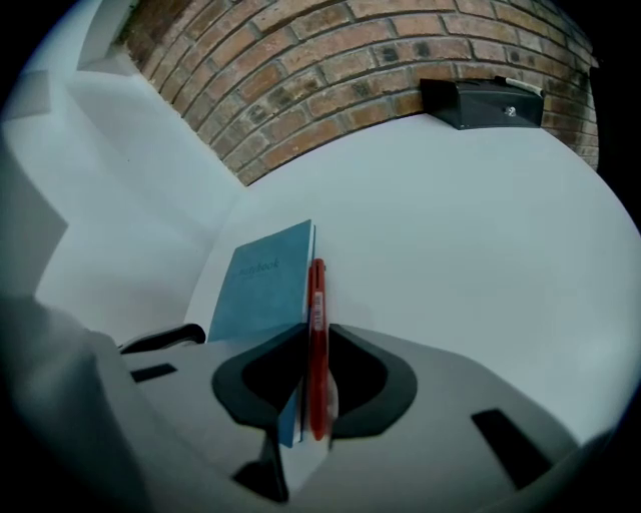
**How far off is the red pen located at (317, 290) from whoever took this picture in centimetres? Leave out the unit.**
12.7

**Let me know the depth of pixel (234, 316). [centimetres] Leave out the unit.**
15.4

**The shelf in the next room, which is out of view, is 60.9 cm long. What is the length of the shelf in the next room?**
The shelf in the next room is 60.9 cm long.

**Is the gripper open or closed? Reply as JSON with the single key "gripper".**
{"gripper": "closed"}

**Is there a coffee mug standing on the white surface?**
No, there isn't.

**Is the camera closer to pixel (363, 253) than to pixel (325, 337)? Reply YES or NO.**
NO

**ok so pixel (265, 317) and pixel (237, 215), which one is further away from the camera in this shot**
pixel (237, 215)

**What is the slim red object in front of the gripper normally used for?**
It is normally used for writing.

